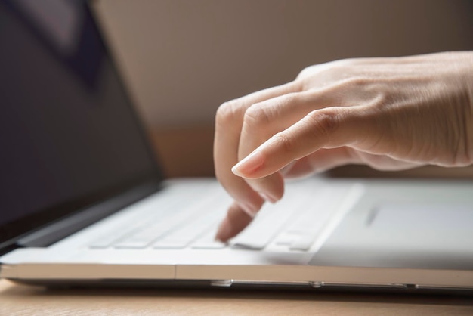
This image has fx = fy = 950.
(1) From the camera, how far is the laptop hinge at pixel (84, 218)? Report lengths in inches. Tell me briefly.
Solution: The laptop hinge at pixel (84, 218) sits about 21.3 inches away.
